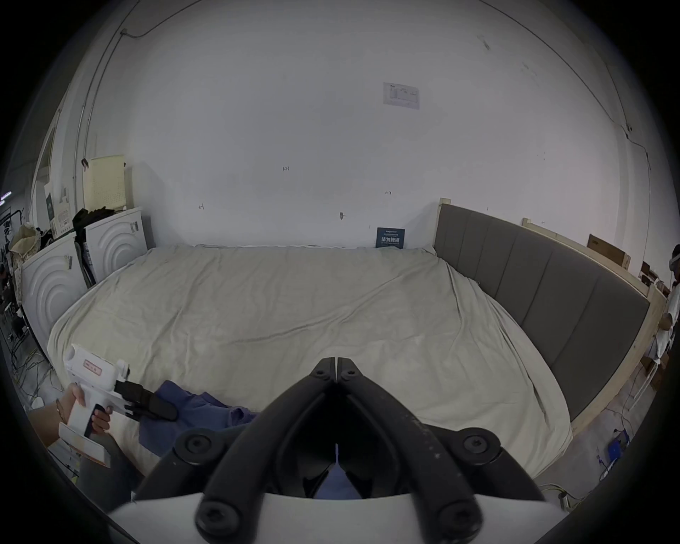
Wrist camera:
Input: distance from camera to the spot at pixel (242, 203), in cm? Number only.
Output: 112.7
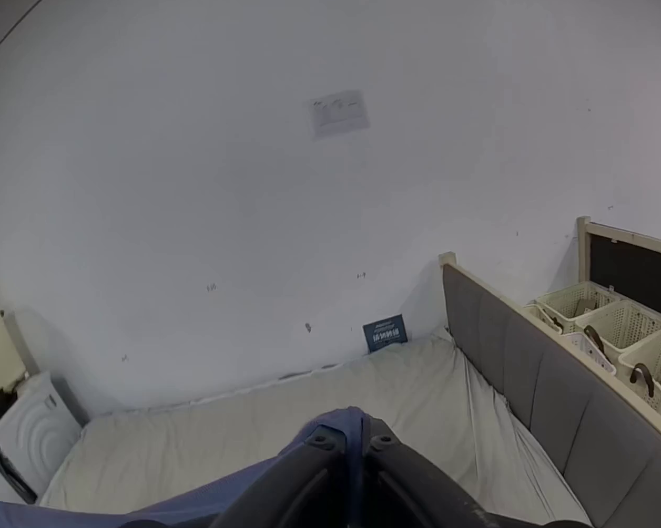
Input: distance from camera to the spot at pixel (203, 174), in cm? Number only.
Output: 107.2
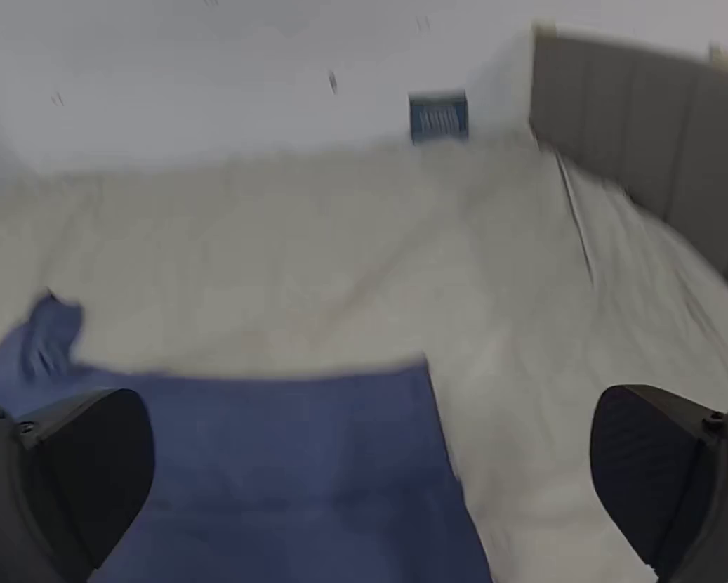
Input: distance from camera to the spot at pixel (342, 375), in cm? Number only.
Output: 43.7
